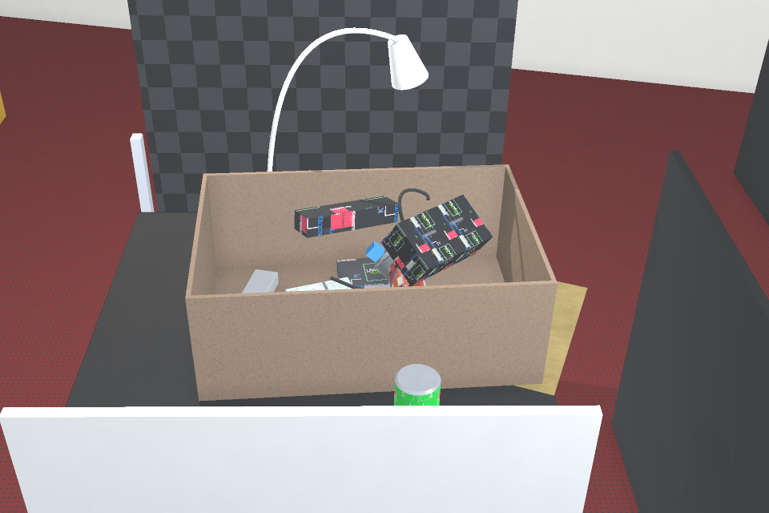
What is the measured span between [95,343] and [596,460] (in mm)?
1334

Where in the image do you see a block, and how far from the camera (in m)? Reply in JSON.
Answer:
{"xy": [375, 251], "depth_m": 1.813}

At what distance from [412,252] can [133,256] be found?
2.214ft

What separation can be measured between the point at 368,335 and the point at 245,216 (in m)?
0.448

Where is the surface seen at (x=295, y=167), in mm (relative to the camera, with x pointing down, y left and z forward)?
(-218, 220, 2271)

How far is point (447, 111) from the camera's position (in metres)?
2.193

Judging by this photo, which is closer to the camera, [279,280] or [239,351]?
[239,351]

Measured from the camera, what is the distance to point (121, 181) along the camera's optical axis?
3529 millimetres

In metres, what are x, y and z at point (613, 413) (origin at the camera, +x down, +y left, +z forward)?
(0.430, -0.629, 2.534)

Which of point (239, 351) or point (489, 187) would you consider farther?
point (489, 187)

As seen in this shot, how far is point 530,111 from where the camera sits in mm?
4089

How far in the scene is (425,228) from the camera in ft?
5.295

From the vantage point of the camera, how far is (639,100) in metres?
4.204

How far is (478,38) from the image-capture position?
2.092 metres

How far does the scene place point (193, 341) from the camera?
1.506m

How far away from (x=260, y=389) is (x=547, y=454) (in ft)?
1.652

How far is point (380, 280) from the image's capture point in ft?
5.979

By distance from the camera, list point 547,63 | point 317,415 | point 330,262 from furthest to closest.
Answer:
point 547,63, point 330,262, point 317,415
